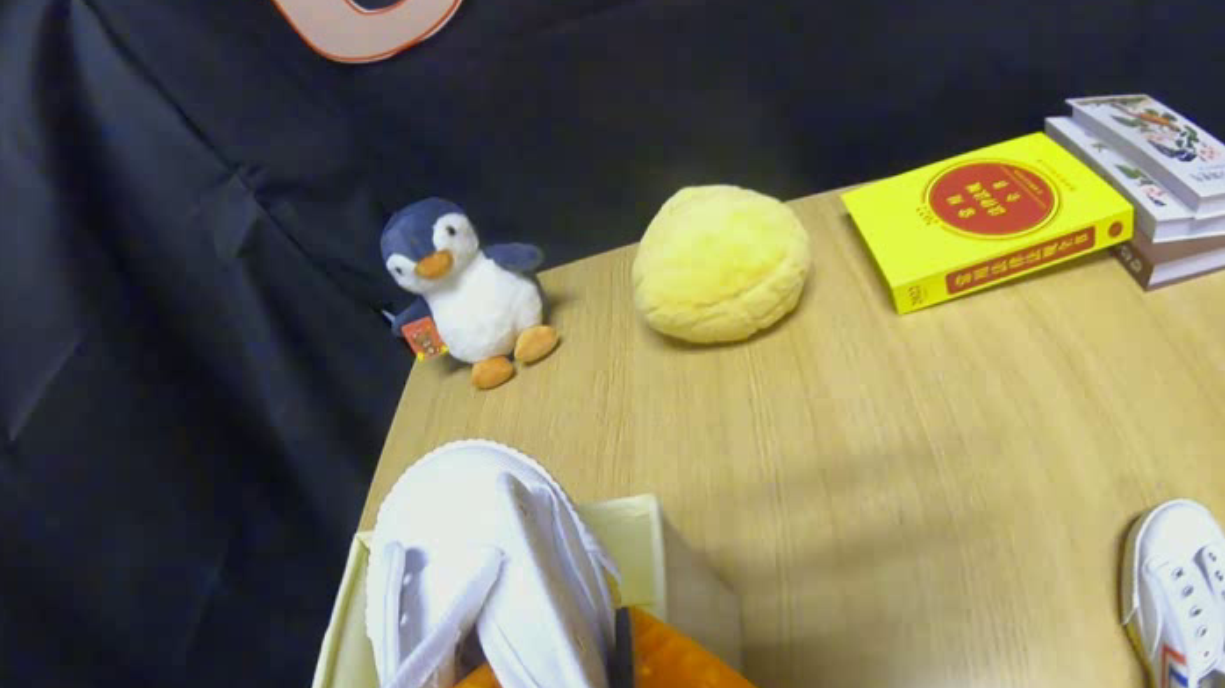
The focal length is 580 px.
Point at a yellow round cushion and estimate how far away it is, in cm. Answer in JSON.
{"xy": [720, 265], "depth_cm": 45.1}
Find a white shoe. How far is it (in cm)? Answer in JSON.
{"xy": [492, 595], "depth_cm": 11.7}
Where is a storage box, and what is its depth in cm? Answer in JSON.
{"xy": [667, 567], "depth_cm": 22.3}
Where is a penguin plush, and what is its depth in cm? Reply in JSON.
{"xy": [469, 288], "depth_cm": 55.7}
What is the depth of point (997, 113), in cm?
51.1
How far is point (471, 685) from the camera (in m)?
0.098
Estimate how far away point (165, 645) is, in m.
0.530
